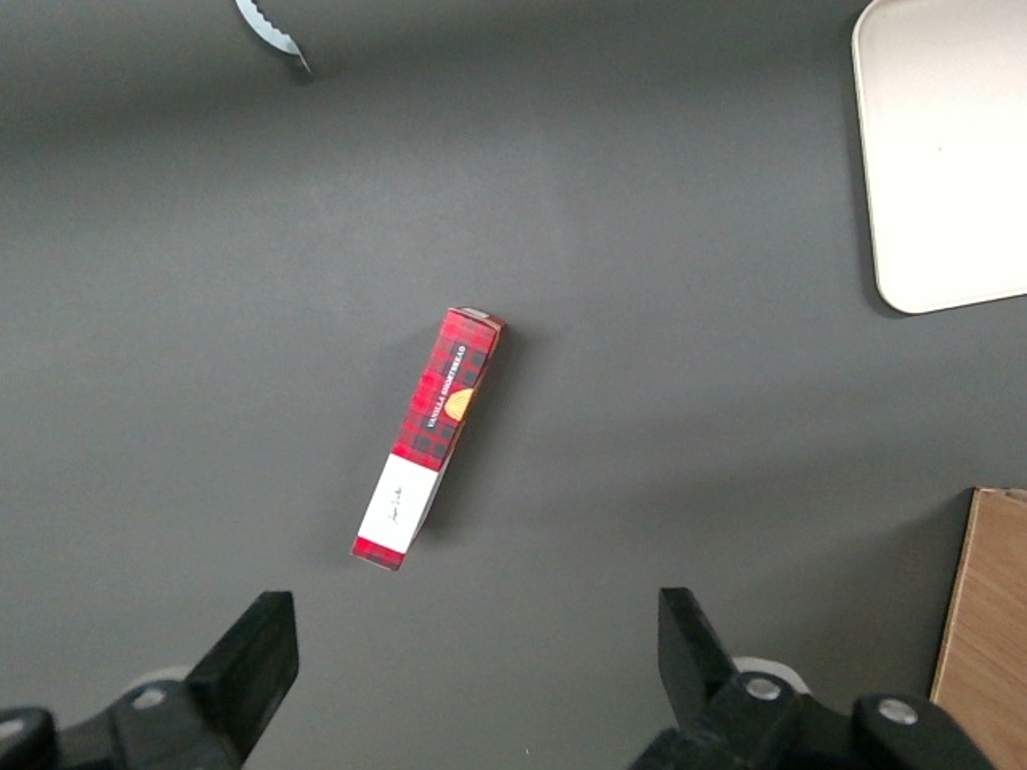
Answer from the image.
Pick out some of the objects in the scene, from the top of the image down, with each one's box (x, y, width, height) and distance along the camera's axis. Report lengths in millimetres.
1. white tray: [852, 0, 175, 313]; 524 mm
2. red plaid box: [351, 308, 153, 261]; 480 mm

